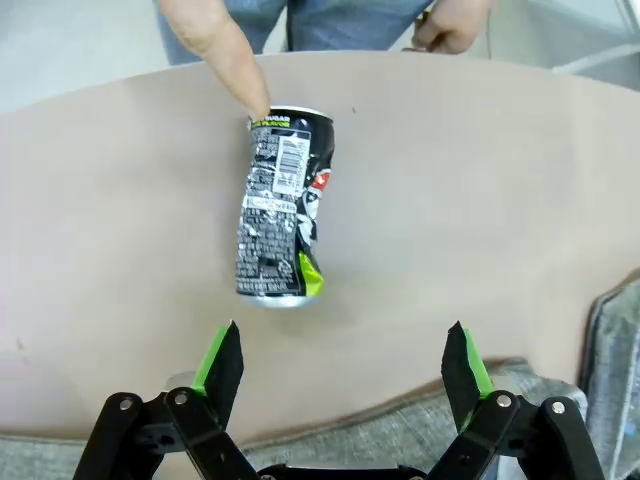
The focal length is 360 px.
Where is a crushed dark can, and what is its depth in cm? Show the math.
Pixel: (278, 274)
Edge pixels: (277, 307), (291, 107)
Span in pixels = √((291 − 277)² + (307 − 107)²) = 200 px
True span ≈ 11.1 cm
Depth = focal length × true span / span in pixels = 360 × 11.1 / 200 = 20.0 cm
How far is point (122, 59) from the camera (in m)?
0.907
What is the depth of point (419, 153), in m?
0.260
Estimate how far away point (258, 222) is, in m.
0.196
